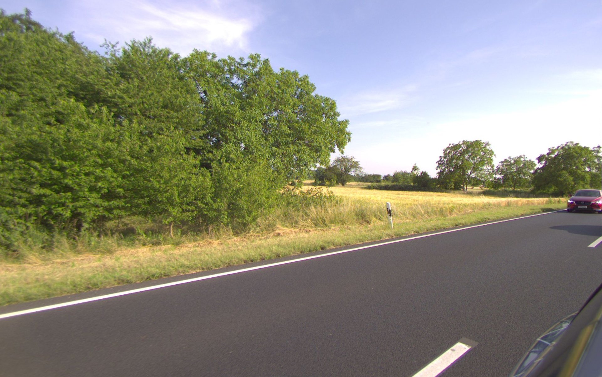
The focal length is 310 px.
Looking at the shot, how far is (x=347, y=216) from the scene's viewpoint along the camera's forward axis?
14.0m

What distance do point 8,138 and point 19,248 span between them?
3.71 meters

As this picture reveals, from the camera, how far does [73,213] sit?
9.08 meters

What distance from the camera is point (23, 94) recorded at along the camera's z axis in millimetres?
13402

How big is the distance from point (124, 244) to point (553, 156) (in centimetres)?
6546

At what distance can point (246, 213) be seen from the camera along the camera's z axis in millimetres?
10968

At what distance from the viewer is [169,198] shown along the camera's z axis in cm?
993

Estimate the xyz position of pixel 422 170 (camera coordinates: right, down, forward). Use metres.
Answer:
(28.19, -3.12, 69.70)

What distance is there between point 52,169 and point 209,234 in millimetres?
5227

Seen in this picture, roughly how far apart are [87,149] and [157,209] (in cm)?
266

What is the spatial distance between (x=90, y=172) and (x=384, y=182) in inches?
2762

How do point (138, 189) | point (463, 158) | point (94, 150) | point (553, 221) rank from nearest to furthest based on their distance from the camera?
point (94, 150), point (138, 189), point (553, 221), point (463, 158)

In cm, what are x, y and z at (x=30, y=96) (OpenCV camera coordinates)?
(-1172, -372, 1368)

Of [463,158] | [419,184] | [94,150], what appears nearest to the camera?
[94,150]

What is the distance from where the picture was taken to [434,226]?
444 inches

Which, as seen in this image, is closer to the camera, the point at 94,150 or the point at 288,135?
the point at 94,150

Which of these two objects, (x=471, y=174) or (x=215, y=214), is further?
(x=471, y=174)

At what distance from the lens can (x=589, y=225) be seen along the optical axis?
12358 millimetres

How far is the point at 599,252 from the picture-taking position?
7.26 metres

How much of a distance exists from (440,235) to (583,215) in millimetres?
12862

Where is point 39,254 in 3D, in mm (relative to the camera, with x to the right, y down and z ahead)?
(-6466, 1696, 7831)

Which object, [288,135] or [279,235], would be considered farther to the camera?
[288,135]

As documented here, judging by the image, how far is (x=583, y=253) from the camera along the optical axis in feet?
23.2
